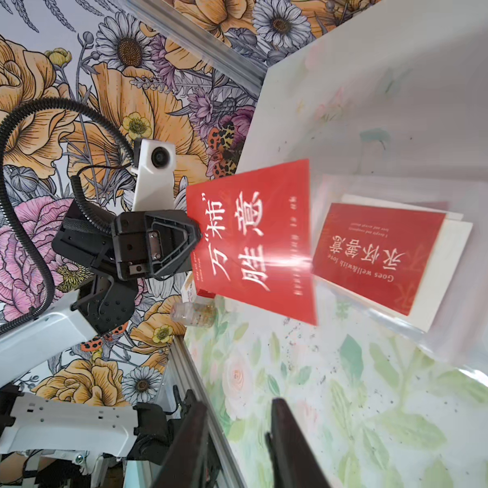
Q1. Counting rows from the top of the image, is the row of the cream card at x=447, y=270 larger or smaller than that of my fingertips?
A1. smaller

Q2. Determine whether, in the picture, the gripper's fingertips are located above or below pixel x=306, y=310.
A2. below

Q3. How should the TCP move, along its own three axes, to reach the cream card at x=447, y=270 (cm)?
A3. right: 18.2 cm / down: 3.0 cm / forward: 14.7 cm

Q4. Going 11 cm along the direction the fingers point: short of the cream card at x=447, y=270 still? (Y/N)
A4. Y

